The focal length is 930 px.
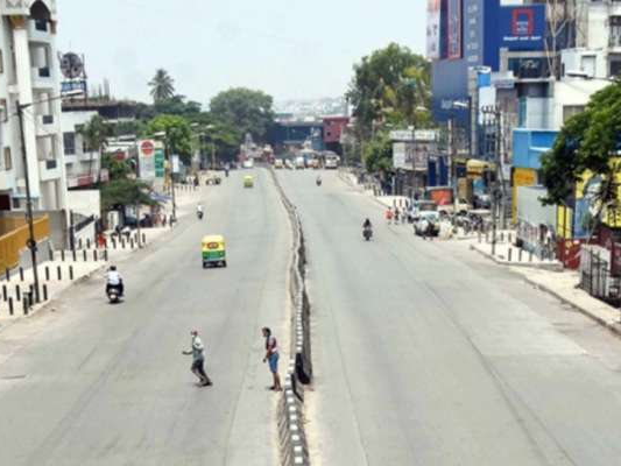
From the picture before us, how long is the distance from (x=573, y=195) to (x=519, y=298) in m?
13.1

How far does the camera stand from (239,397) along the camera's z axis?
70.1 ft

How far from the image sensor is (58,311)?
1409 inches

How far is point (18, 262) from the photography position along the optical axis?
47819 mm

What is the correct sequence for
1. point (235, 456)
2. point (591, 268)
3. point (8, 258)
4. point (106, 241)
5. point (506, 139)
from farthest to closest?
point (506, 139) → point (106, 241) → point (8, 258) → point (591, 268) → point (235, 456)

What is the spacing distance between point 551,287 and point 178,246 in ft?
100

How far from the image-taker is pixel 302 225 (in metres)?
74.1

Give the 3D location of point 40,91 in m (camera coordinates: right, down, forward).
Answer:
(-18.71, -9.80, 64.58)

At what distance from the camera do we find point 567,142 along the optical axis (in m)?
37.3

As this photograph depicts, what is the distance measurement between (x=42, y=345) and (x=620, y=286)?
20.1 m

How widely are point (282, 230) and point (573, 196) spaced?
27286 millimetres

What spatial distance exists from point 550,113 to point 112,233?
109 feet

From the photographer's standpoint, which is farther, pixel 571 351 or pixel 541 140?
pixel 541 140

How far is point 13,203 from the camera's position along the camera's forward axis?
6090cm

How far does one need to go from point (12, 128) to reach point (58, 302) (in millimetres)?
25808

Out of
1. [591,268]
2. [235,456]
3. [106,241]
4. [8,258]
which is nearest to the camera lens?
[235,456]

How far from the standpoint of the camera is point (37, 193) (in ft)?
204

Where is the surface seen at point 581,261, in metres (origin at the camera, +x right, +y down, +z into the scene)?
(11.13, 1.17, 38.01)

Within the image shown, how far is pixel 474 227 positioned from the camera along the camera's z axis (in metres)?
68.3

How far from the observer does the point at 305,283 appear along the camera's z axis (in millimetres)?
40692

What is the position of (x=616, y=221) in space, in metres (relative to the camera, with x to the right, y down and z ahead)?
(13.61, -0.49, 41.17)

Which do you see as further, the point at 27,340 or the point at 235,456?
the point at 27,340

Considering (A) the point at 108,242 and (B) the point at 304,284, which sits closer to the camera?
(B) the point at 304,284
